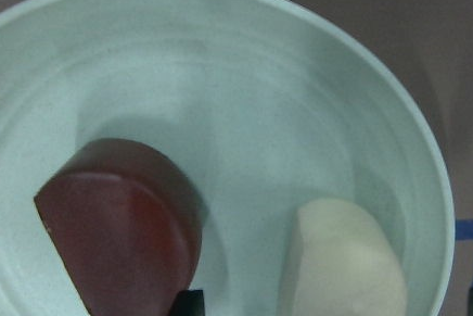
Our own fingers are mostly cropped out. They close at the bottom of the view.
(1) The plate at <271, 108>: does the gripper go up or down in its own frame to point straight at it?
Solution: up
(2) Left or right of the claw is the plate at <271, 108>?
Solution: left
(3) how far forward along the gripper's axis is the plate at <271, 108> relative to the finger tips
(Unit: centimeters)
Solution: 3.1
